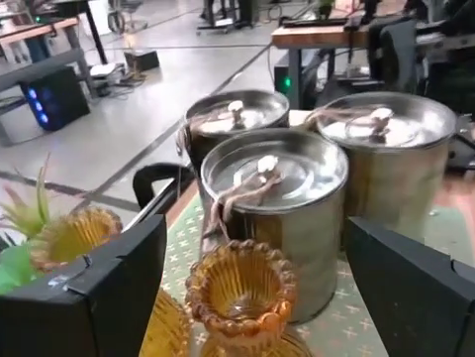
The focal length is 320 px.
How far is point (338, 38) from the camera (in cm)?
136.7
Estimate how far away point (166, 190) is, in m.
0.518
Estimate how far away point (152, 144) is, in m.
2.682
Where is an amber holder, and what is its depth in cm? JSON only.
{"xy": [240, 284], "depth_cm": 12.3}
